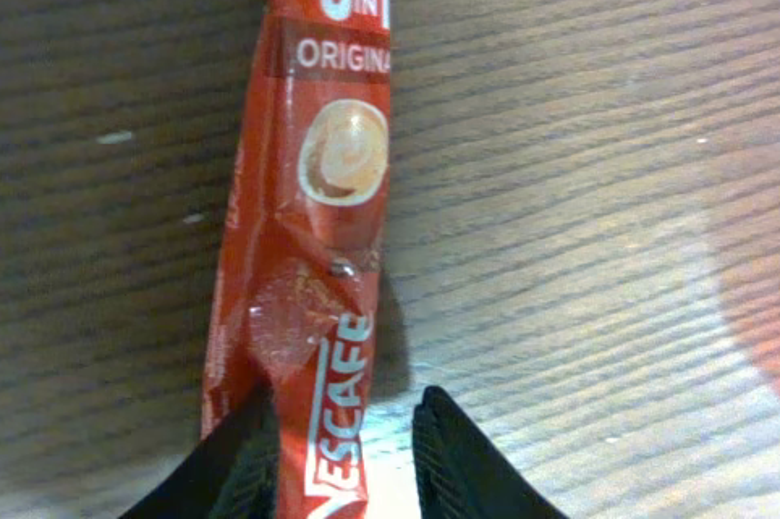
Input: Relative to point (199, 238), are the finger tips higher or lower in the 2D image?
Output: lower
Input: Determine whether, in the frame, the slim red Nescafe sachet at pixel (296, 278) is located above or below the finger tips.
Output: above
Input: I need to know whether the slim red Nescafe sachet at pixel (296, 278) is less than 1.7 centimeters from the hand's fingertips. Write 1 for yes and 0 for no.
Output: 0
